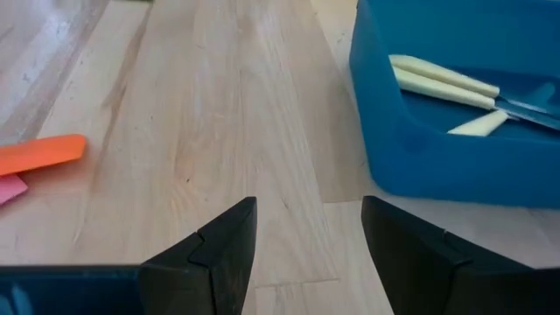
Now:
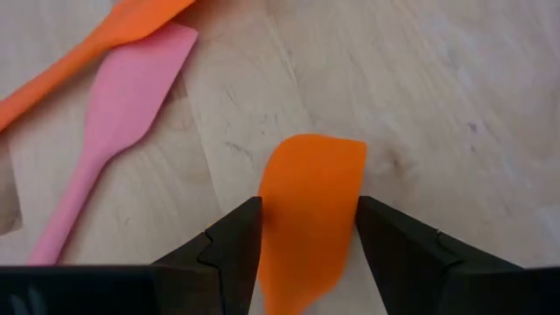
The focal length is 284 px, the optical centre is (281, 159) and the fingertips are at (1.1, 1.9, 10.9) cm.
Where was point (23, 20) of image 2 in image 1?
out of view
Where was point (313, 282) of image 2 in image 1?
out of view
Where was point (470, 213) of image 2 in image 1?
out of view
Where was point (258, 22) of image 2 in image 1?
[78, 194]
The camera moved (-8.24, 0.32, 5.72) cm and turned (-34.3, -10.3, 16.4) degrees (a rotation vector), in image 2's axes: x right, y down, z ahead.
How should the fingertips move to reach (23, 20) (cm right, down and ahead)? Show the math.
In image 1: out of view, so can't triangulate
Estimated depth ≈ 13.4 cm
Right of the camera = (x - centre x) · depth / focal length = (23 - 281) · 13.4 / 284 = -12.2 cm
Down from the camera = (y - centre y) · depth / focal length = (20 - 159) · 13.4 / 284 = -6.6 cm
From the fingertips = (right, down, depth) - fingertips = (-12.2, -6.6, 13.4) - (1.1, 1.9, 10.9) = (-13.3, -8.5, 2.5) cm
If I closed now, would that point be between the fingertips? no
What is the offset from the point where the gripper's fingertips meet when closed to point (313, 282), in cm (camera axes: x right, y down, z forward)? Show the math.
In image 1: out of view, so can't triangulate
Estimated depth ≈ 10.1 cm
Right of the camera = (x - centre x) · depth / focal length = (313 - 281) · 10.1 / 284 = 1.1 cm
Down from the camera = (y - centre y) · depth / focal length = (282 - 159) · 10.1 / 284 = 4.4 cm
From the fingertips = (right, down, depth) - fingertips = (1.1, 4.4, 10.1) - (1.1, 1.9, 10.9) = (0.0, 2.5, -0.8) cm
If I closed now, would that point be between the fingertips? no
